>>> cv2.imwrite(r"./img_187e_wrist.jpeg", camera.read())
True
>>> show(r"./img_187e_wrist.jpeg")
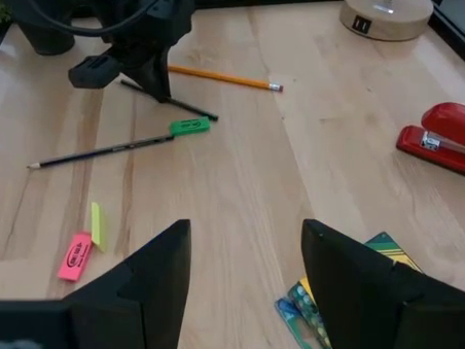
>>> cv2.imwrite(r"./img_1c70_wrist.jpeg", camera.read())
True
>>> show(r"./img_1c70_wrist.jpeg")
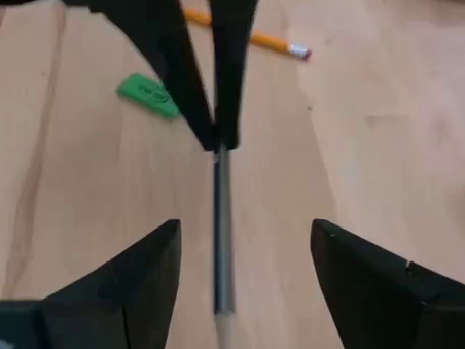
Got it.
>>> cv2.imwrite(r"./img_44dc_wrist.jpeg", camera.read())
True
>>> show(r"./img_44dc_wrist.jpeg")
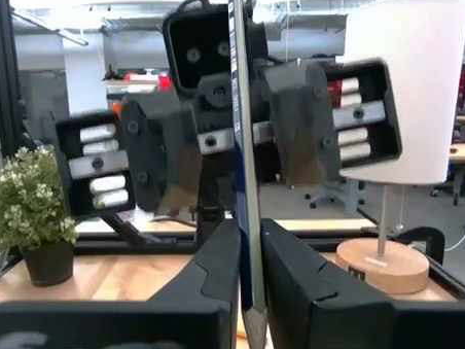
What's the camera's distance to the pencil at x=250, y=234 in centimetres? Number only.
9.5

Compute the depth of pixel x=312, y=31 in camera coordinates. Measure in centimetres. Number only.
479.4

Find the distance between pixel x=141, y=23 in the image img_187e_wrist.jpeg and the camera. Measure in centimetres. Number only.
34.0

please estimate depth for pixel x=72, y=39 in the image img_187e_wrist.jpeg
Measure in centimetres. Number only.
52.2

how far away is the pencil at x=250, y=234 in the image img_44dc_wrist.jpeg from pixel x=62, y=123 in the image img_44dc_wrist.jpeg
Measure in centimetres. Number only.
13.2

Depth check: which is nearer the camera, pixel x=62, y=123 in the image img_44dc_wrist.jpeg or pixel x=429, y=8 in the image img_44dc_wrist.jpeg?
pixel x=62, y=123 in the image img_44dc_wrist.jpeg

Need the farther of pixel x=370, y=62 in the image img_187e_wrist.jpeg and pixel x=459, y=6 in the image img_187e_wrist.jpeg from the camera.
pixel x=459, y=6 in the image img_187e_wrist.jpeg

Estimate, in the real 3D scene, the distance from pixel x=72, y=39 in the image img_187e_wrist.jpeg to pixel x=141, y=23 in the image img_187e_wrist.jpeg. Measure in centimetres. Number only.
25.2

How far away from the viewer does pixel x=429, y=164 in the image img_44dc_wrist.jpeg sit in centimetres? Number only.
47.3

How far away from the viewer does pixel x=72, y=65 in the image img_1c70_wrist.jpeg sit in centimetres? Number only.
24.3

